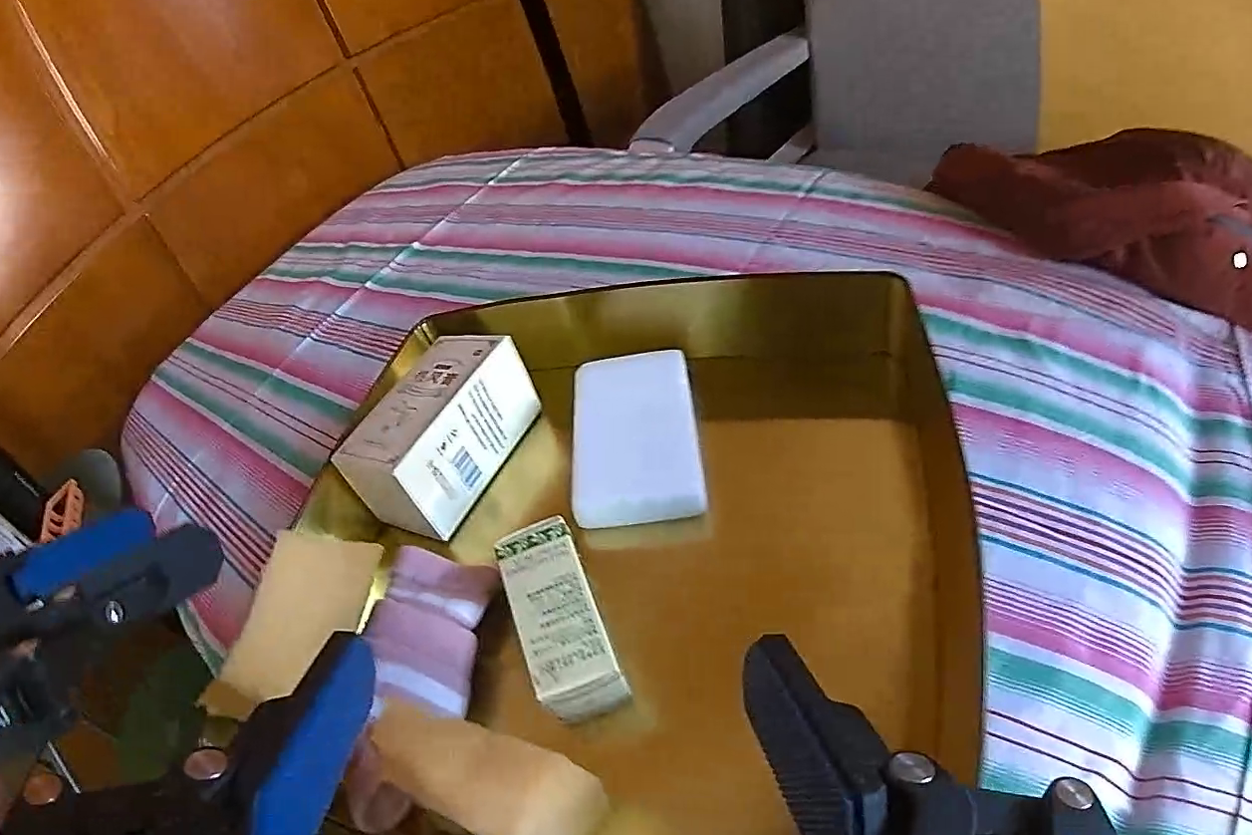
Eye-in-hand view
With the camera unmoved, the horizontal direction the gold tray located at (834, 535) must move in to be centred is left.
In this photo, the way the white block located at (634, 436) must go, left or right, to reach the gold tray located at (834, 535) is right.
